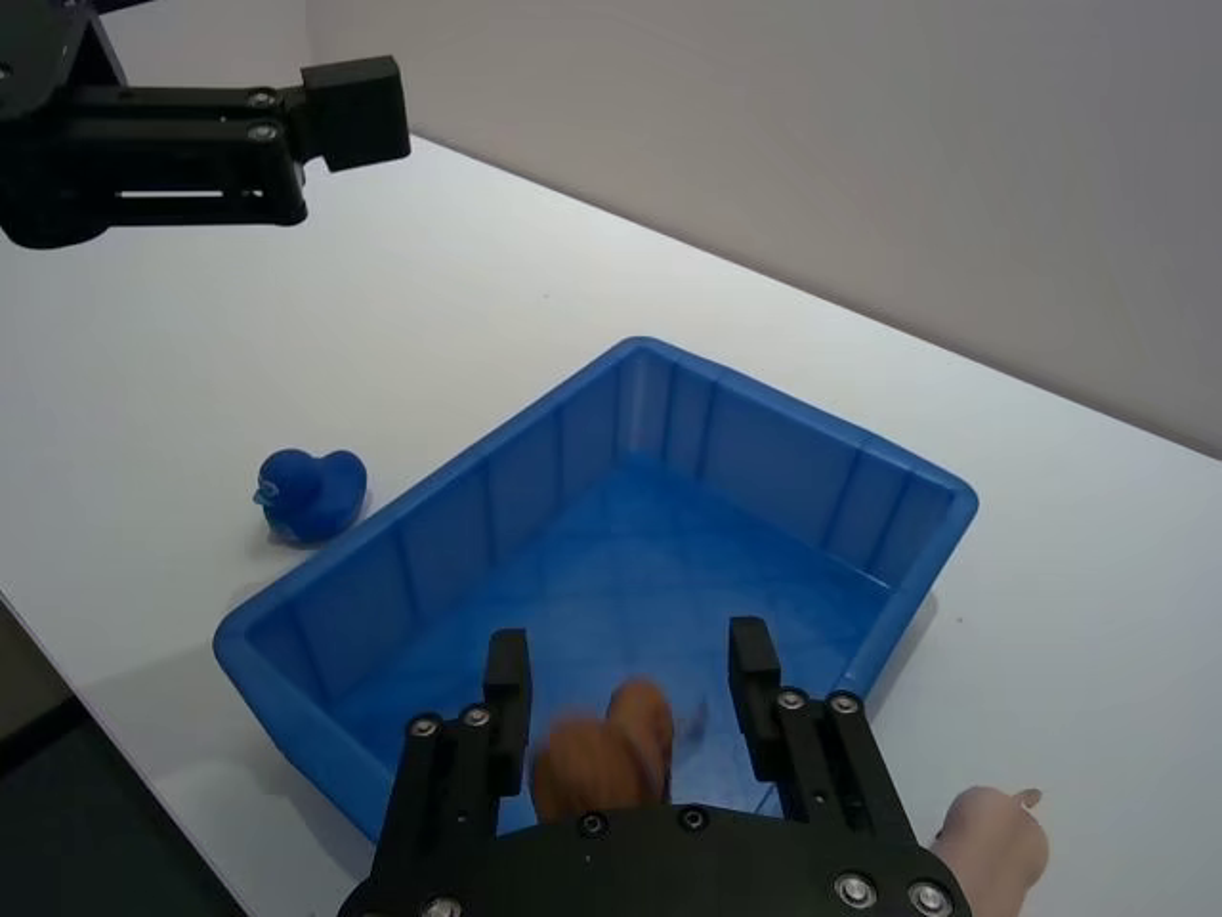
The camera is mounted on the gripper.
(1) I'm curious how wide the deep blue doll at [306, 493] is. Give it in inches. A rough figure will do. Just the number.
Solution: 2
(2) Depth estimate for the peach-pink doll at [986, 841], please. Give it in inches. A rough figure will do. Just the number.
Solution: 9
